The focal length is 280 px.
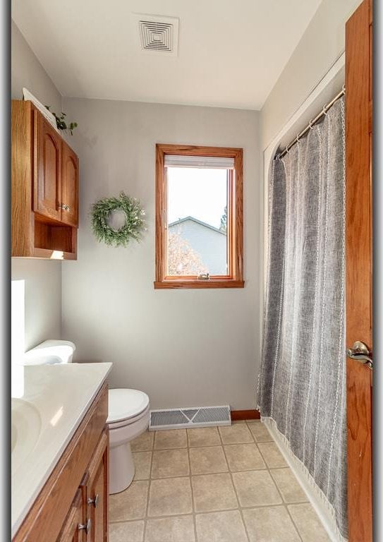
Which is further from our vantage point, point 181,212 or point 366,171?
point 181,212

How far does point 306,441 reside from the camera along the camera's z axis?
56.7 inches

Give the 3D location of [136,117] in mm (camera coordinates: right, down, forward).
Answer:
(-421, -1174, 2172)

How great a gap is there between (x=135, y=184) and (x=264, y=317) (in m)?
1.39

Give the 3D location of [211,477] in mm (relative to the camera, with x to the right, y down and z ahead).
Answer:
(120, 1210, 1664)

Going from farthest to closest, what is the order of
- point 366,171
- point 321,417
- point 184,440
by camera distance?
1. point 184,440
2. point 321,417
3. point 366,171

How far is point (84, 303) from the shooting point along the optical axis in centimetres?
214

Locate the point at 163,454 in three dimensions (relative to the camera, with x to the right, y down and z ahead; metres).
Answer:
(-0.19, 1.21, 1.88)

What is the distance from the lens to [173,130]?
221cm

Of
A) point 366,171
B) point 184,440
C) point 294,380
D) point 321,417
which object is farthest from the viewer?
point 184,440

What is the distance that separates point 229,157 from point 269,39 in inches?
32.2

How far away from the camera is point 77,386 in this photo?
0.99m

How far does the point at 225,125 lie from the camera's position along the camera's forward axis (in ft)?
7.40

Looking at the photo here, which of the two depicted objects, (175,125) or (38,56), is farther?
(175,125)

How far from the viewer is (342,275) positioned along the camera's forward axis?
1169 millimetres

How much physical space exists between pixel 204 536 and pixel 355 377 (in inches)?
41.8

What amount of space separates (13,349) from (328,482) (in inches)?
59.3

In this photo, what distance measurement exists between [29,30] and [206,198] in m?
1.45

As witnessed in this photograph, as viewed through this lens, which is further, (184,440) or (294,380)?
(184,440)

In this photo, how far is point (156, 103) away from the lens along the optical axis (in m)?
2.19

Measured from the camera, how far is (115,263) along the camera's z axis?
216 centimetres

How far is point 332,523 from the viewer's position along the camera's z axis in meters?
1.31

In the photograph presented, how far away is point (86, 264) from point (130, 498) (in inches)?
58.5
